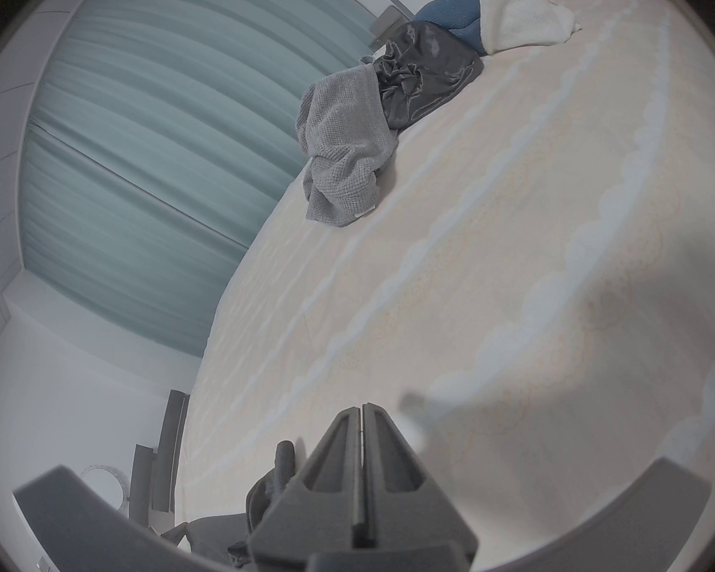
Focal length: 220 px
**Question:** depth of point (x=251, y=377)
[1] 26.7 centimeters
[2] 55.1 centimeters
[3] 113.4 centimeters
[4] 13.0 centimeters
**Answer:** 1

**Question:** Give the depth of point (x=273, y=436) relative to the camera.
[1] 9.2 centimeters
[2] 2.8 centimeters
[3] 16.9 centimeters
[4] 5.0 centimeters
**Answer:** 3

**Question:** Which is farther away in this picture, point (x=341, y=326) or point (x=195, y=297)?
[1] point (x=195, y=297)
[2] point (x=341, y=326)
**Answer:** 1

**Question:** If you measured from the camera, would point (x=206, y=243) or point (x=328, y=97) be closer?
[1] point (x=206, y=243)
[2] point (x=328, y=97)
**Answer:** 2

**Question:** Please compute the straight-line distance between point (x=273, y=436) and point (x=202, y=343).
[1] 252.6 centimeters
[2] 384.1 centimeters
**Answer:** 1

**Question:** Where along the depth axis is point (x=202, y=343), counting from the camera?
[1] 76.6 centimeters
[2] 203.1 centimeters
[3] 124.7 centimeters
**Answer:** 2

